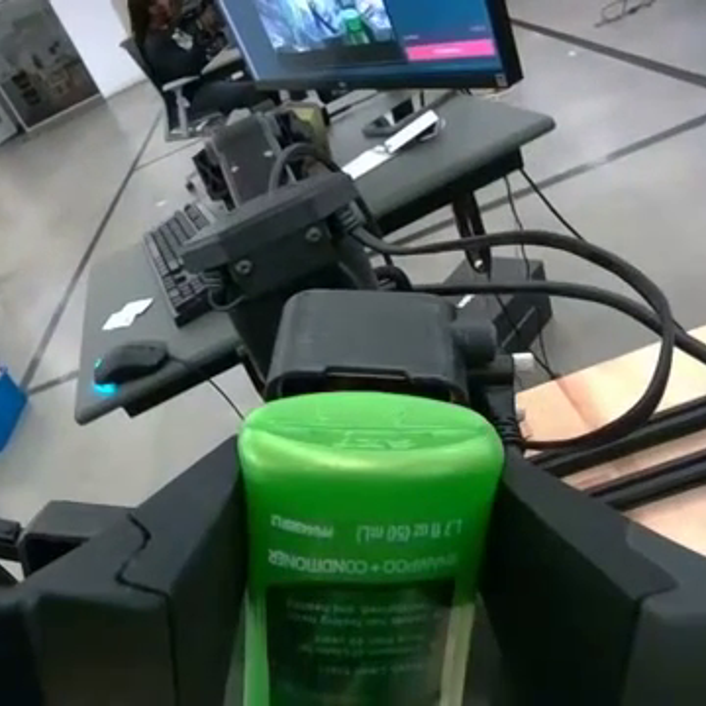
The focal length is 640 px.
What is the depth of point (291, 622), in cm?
8.7
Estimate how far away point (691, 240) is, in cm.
209.8
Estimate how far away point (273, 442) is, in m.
0.085
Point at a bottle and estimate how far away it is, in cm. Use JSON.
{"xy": [369, 463], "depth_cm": 8.0}
